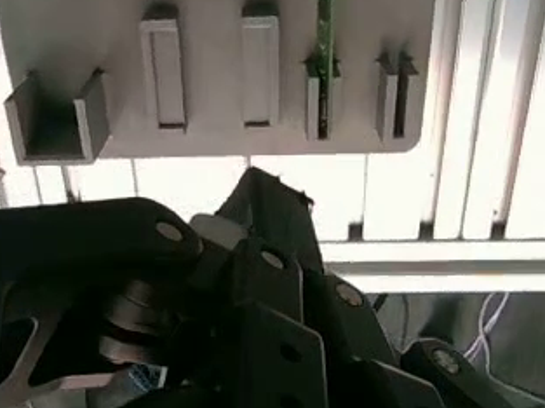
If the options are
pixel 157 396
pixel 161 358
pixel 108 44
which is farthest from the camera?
pixel 108 44

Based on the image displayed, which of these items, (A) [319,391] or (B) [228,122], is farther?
(B) [228,122]

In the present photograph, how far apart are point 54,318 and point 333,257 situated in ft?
1.03

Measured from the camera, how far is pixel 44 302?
0.315 ft

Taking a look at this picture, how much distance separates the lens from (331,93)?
1.077 ft

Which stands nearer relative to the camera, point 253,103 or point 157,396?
point 157,396

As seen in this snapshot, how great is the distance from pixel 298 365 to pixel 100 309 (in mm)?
35

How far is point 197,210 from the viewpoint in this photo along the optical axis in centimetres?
39.0

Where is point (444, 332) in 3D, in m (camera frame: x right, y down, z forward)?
(0.365, 0.274, 1.486)

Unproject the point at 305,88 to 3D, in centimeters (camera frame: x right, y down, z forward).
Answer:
(1.5, -5.5, 33.9)

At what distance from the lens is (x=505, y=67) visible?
13.97 inches

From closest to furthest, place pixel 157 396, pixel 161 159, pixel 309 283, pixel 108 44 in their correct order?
pixel 157 396
pixel 309 283
pixel 108 44
pixel 161 159

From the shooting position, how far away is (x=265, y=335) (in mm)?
96

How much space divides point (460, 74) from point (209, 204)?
0.15m

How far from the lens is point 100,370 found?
10.9 cm

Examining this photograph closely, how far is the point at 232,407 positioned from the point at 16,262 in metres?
0.03

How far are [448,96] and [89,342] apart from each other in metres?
0.29

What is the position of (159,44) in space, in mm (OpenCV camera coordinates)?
(-54, -75, 329)

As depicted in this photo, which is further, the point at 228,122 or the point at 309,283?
the point at 228,122

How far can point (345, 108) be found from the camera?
1.162ft

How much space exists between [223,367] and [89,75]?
27.9cm

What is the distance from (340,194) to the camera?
0.39 m

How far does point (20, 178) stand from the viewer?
37.9 centimetres
